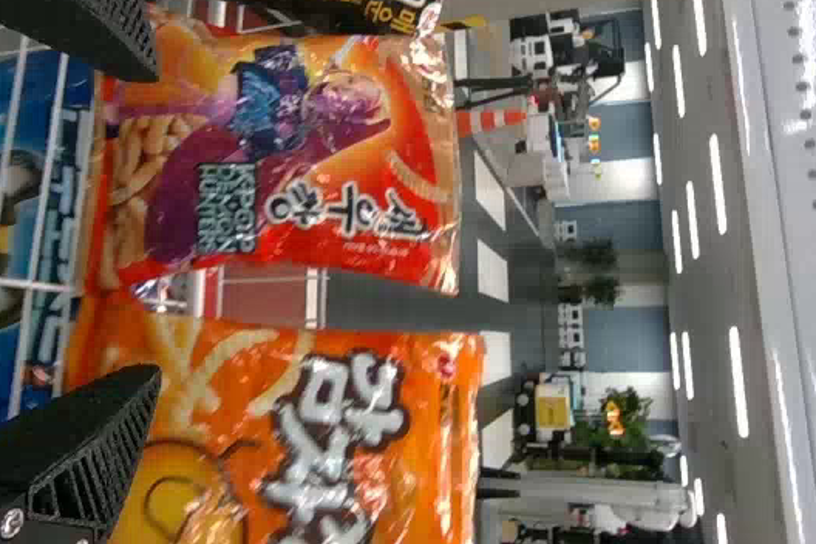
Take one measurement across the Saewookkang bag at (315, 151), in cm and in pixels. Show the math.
True size ≈ 20.3 cm
Endpoints: (106, 149), (457, 154)
Size in pixels = √((457 - 106)² + (154 - 149)²) = 351 px
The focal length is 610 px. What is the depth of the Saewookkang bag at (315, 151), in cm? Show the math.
Distance = focal length · true size / size in pixels = 610 · 20.3 / 351 = 35.3 cm
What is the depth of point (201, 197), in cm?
32.6
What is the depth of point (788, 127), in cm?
31.8
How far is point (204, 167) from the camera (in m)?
0.328
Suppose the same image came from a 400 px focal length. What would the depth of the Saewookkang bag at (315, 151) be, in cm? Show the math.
Distance = focal length · true size / size in pixels = 400 · 20.3 / 351 = 23.1 cm
